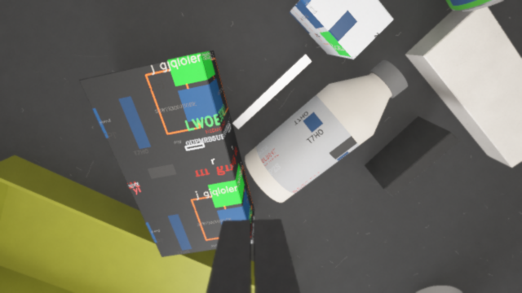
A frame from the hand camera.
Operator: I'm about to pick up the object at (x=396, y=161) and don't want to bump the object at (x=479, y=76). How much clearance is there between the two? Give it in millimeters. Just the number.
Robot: 25
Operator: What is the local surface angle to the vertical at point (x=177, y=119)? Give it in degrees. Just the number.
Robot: 90
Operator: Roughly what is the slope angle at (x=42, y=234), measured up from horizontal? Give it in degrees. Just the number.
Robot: 0
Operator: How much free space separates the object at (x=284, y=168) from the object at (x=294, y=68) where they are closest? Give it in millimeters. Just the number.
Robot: 25
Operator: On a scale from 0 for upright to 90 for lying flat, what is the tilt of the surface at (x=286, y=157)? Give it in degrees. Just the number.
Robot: 63
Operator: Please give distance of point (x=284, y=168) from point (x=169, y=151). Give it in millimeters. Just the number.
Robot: 97
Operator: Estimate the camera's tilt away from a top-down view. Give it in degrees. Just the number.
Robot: 23
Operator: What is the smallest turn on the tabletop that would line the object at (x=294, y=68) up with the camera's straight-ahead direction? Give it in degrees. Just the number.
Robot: 46
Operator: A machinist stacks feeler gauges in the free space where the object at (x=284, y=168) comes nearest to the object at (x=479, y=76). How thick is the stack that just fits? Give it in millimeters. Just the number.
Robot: 25
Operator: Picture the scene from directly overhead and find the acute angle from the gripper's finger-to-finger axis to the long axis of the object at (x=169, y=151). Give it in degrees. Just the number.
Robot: 78
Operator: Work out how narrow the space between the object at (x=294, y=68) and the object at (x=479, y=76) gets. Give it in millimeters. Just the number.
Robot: 87
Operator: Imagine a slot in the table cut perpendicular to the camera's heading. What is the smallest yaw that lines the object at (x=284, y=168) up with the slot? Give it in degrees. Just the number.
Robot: 43
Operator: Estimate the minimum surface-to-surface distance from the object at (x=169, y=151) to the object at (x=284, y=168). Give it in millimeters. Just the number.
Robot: 9
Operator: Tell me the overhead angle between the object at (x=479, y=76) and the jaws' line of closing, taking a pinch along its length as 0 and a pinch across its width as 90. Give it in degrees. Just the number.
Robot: 43
